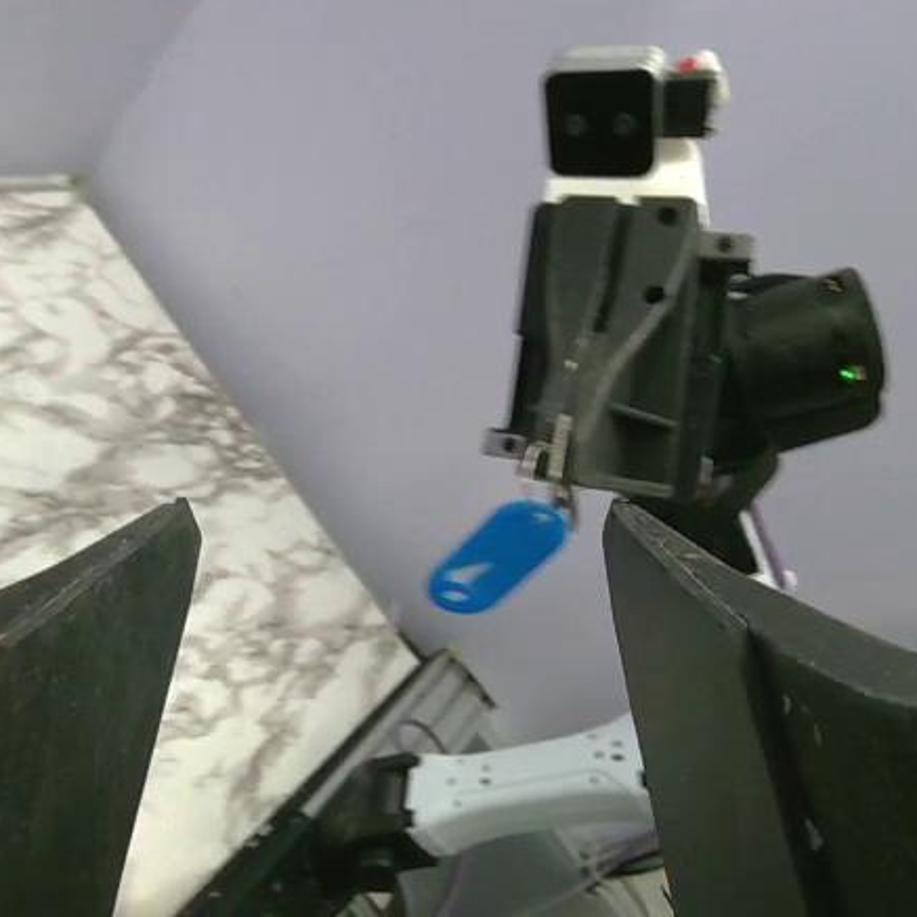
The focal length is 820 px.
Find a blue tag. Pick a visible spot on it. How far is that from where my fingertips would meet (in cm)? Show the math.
Where the fingertips would meet: at (398, 527), depth ≈ 14.9 cm
Blue tag: at (523, 534), depth ≈ 21.0 cm
Forward = object depth - fingertip depth = 21.0 - 14.9 = 6.1 cm
Right of the fingertips ≈ 2.9 cm
Down from the fingertips ≈ 0.9 cm
Straight-line distance = √(forward² + right² + down²) = √(6.1² + 2.9² + 0.9²) = 6.8 cm
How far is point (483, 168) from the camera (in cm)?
81.7
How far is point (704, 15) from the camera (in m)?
0.695
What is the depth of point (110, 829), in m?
0.111
